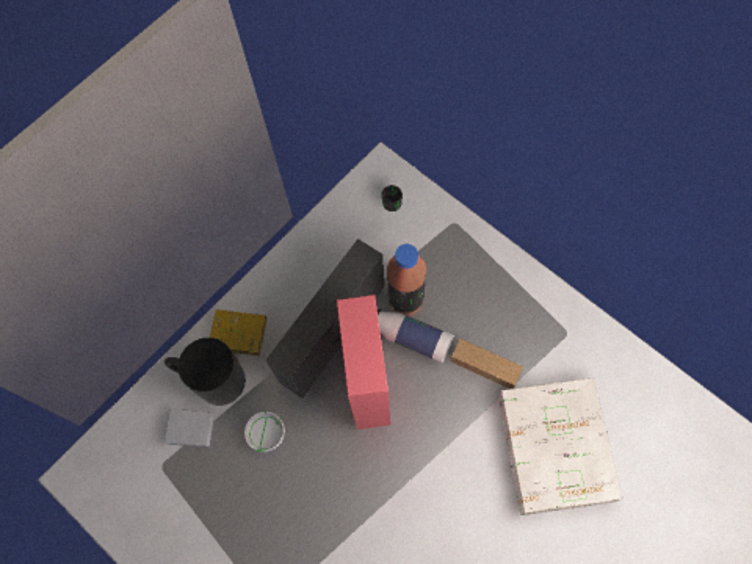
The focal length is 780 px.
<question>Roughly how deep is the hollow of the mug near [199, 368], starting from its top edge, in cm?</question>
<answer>9 cm</answer>
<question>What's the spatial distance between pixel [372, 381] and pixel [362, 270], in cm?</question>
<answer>20 cm</answer>
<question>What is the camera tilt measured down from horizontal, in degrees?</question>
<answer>69°</answer>
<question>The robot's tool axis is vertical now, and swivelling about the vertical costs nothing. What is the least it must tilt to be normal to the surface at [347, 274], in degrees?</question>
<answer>0°</answer>
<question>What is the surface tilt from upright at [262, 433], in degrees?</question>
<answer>90°</answer>
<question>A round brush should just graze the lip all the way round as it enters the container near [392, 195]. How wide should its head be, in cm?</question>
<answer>3 cm</answer>
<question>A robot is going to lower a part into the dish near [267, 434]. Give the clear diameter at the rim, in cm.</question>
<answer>5 cm</answer>
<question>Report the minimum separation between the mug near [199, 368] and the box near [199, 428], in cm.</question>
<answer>1 cm</answer>
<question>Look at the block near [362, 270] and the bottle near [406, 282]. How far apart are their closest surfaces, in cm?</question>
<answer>1 cm</answer>
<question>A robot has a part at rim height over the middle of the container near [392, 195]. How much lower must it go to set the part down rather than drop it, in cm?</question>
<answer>3 cm</answer>
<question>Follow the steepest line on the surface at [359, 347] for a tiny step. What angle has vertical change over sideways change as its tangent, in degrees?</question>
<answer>0°</answer>
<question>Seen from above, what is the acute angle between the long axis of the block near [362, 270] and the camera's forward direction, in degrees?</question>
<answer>39°</answer>
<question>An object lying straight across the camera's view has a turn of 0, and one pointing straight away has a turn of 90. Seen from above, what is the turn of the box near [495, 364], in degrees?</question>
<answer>26°</answer>
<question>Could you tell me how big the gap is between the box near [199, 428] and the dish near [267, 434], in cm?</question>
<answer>5 cm</answer>
